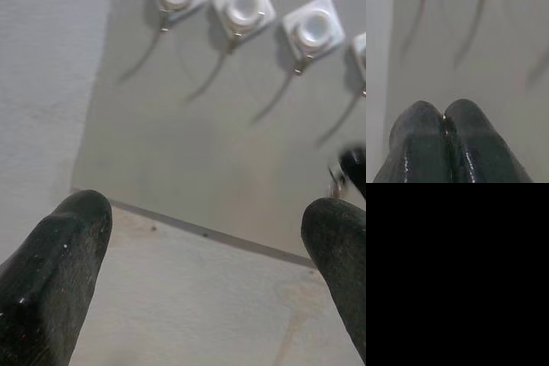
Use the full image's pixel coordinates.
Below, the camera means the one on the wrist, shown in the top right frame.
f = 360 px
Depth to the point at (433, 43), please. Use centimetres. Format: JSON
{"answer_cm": 25.5}

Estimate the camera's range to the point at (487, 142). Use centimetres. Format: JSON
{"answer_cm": 7.4}

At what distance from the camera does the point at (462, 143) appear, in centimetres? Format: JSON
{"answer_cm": 7.3}

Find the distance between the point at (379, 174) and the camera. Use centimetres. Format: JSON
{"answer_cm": 6.8}

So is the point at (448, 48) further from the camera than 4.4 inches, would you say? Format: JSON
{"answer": true}

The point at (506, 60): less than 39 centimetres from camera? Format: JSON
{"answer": true}

